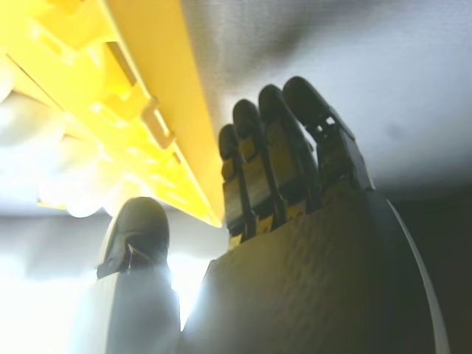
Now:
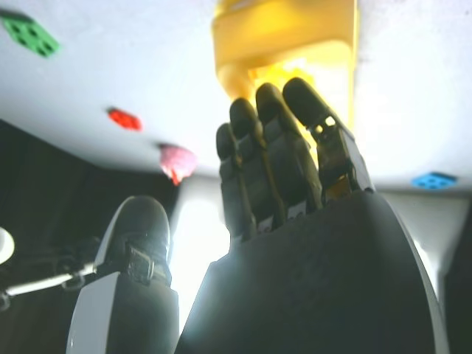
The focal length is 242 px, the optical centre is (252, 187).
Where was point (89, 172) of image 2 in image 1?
out of view
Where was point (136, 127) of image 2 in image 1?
out of view
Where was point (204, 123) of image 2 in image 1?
out of view
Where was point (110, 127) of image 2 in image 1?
out of view
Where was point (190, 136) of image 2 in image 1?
out of view
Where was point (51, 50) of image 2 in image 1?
out of view
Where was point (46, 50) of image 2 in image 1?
out of view
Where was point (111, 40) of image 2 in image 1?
out of view
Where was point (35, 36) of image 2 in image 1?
out of view
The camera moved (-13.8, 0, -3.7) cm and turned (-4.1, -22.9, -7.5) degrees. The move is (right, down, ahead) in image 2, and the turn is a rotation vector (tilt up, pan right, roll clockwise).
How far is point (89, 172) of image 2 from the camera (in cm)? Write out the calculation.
Match in image 1: out of view, so can't triangulate
Estimated depth ≈ 76.6 cm
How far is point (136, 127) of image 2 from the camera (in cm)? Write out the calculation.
Match in image 1: out of view, so can't triangulate
Estimated depth ≈ 42.0 cm
